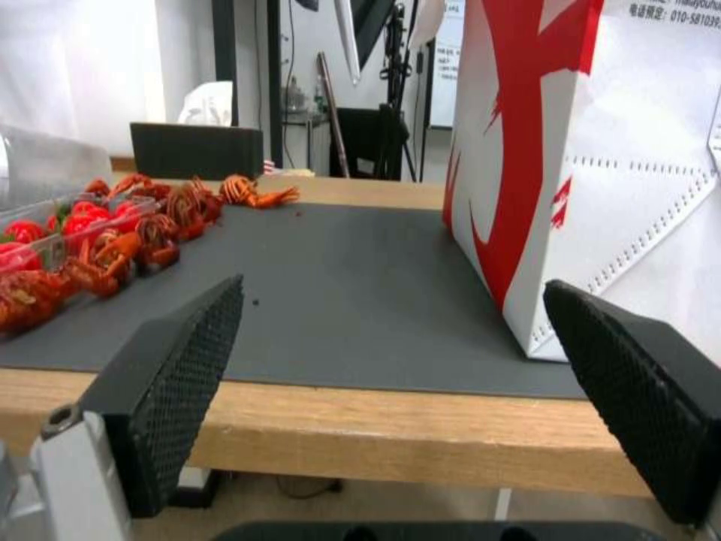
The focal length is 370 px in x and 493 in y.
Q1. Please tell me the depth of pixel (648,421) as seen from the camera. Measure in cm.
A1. 8.0 cm

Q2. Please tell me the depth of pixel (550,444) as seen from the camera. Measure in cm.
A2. 17.2 cm

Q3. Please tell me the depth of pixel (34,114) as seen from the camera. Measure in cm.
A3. 81.3 cm

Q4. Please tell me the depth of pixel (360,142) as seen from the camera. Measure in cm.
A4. 281.6 cm

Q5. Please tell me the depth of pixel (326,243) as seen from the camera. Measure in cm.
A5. 41.7 cm

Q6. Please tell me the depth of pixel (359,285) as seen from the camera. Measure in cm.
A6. 32.5 cm

